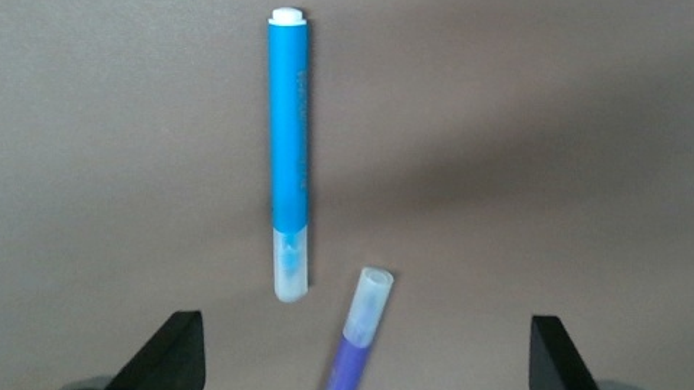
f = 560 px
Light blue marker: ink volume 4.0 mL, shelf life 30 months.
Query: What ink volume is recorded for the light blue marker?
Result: The light blue marker's ink volume is 4.0 mL.
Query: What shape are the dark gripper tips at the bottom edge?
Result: They are angular wedges that slant down toward the outer or inner edge.
Query: What's the spacing between the jaw tips and the blue marker located at (286, 153)?
Result: 10 centimetres
Query: Give the lateral move that would center the gripper on the purple pen located at (344, 370).
Result: Left by 2 centimetres
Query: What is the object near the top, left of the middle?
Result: a blue marker
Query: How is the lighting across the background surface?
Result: dim and uneven, with soft shadows
